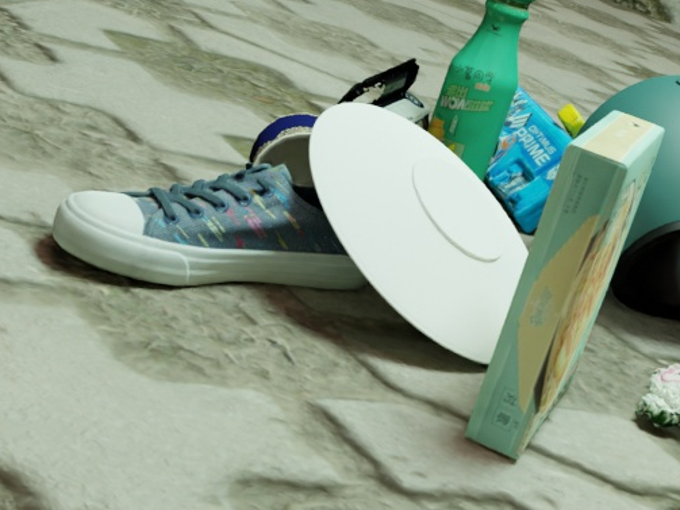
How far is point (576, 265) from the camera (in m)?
0.753
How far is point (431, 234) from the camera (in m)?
0.874
